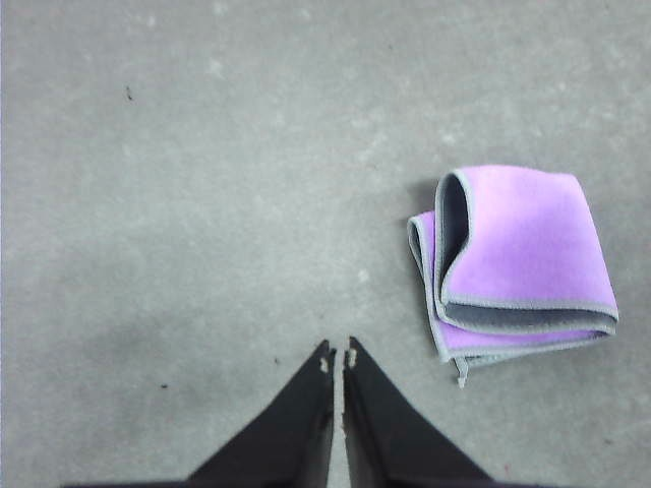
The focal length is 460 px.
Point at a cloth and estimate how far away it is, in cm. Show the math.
Location: (507, 249)
Endpoints: (481, 166), (534, 351)
Apparent span = sqrt((534 - 481)**2 + (351 - 166)**2) = 192 px
Physical span ~ 13.1 cm
Distance from the camera = focal length * physical span / apparent span = 460 * 13.1 / 192 = 31.4 cm
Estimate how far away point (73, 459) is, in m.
0.28
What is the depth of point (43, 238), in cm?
34.4
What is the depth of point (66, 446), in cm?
28.6
